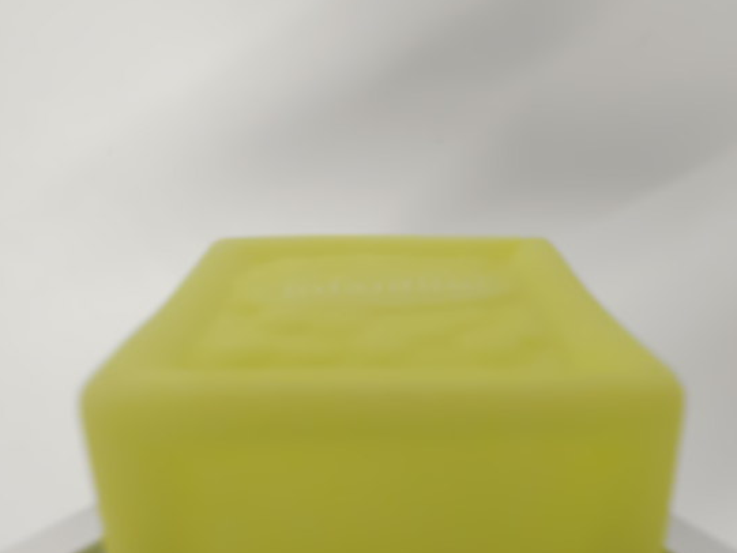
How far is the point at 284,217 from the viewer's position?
23.8cm

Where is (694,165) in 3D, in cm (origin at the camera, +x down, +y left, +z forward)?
(-3.7, -10.8, 22.8)

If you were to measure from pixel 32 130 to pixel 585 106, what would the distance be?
0.182m

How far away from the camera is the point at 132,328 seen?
0.825 ft

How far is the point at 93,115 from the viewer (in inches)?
9.10

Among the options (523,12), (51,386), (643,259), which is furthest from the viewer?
(51,386)

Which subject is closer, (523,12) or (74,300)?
(523,12)

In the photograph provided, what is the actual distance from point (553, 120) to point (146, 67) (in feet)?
0.438

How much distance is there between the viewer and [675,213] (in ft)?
0.764

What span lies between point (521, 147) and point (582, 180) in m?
0.024

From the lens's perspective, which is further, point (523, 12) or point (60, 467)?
point (60, 467)

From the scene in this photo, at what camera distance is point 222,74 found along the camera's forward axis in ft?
0.741

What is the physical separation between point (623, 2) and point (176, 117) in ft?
0.484

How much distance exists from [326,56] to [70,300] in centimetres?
12.4

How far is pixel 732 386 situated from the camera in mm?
249

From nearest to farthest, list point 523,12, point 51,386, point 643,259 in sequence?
point 523,12, point 643,259, point 51,386

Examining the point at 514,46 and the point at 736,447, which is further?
the point at 736,447

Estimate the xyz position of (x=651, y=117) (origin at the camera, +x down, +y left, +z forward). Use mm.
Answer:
(-52, -93, 224)

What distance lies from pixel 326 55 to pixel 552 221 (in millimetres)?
93

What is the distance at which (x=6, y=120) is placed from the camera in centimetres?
23.3

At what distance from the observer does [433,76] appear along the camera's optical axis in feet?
0.733

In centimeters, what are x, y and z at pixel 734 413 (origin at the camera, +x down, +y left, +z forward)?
(5.0, -13.5, 25.1)

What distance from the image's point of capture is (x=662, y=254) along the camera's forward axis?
23.7 centimetres
